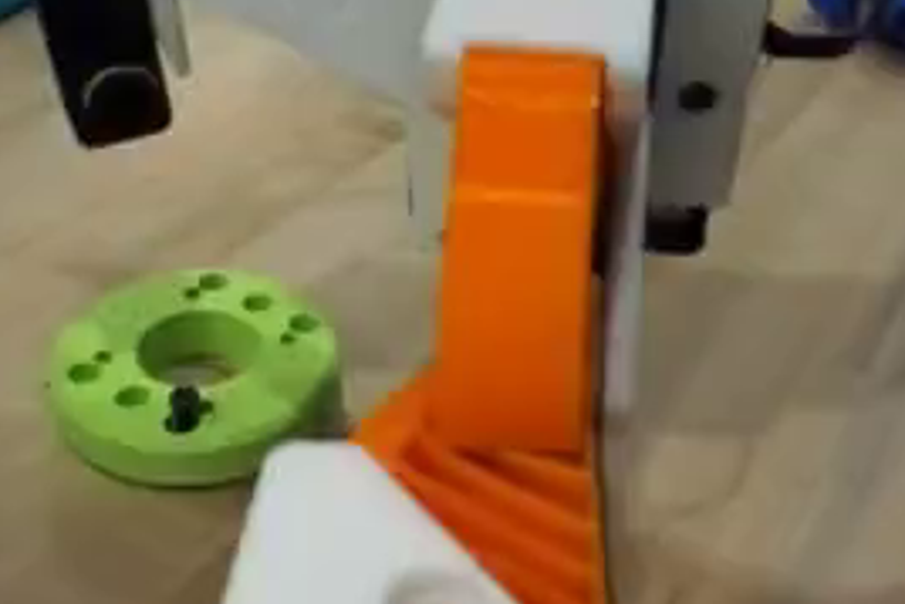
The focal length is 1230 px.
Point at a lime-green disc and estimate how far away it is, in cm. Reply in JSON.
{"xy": [204, 332], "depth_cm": 41.0}
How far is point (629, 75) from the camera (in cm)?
16.4
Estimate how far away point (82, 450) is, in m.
0.368
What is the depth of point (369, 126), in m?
0.553
